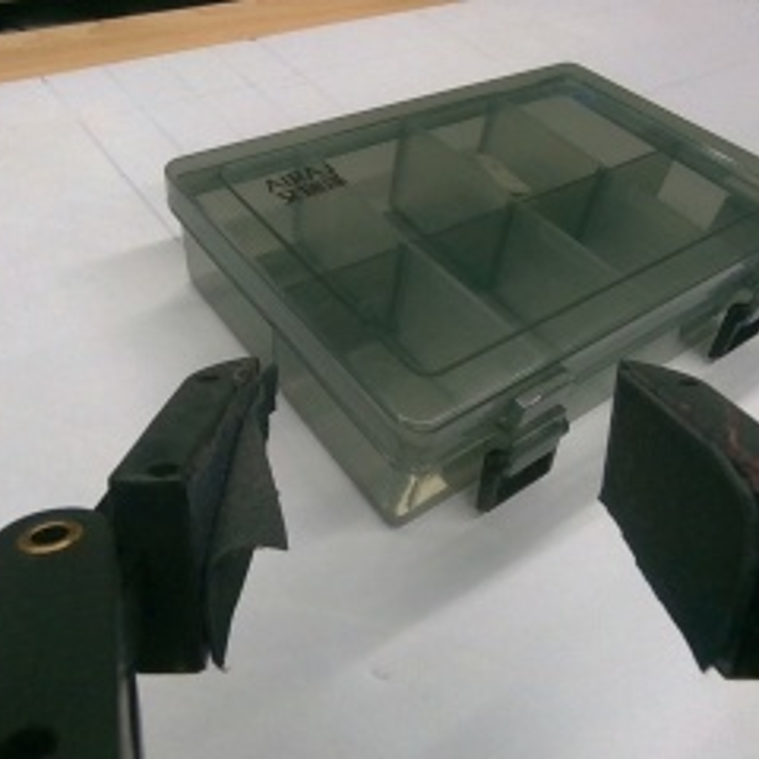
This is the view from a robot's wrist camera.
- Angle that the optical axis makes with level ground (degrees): 47°
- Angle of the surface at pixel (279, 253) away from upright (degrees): 86°
